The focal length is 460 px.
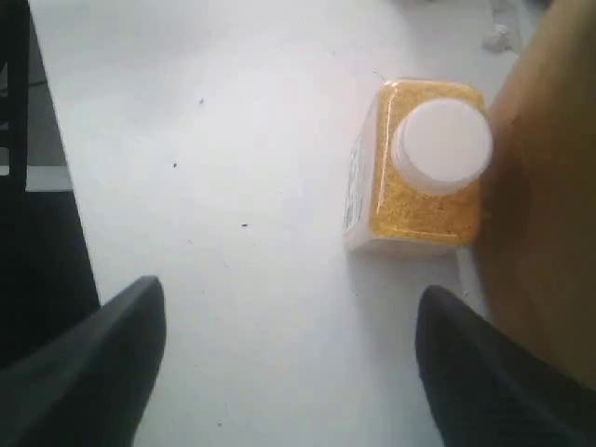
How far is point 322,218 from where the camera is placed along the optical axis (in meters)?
0.35

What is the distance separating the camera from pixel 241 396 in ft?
1.06

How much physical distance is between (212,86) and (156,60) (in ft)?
0.17

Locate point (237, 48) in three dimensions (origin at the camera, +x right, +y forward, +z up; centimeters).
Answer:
(-5.0, 38.9, 12.9)

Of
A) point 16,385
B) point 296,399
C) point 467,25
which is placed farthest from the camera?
point 467,25

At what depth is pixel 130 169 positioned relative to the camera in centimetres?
36.2

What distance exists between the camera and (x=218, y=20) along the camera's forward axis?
1.296 ft

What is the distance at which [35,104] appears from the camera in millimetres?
381

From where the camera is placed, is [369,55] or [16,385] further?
[369,55]

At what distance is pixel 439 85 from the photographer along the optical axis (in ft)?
0.73

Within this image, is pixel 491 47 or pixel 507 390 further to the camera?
pixel 491 47

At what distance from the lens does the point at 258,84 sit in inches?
14.98

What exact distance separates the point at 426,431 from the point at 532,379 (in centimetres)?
27.1

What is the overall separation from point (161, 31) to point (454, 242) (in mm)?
305

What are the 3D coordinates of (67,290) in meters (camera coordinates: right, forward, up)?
(-0.173, 0.350, -0.066)

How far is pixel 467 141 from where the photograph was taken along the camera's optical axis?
206 millimetres

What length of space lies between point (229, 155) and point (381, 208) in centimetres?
17.5

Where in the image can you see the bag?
[549,186]

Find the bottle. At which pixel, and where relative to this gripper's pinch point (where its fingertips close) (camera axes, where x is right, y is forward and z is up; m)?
(419, 168), offset (0.056, 0.088, 0.047)
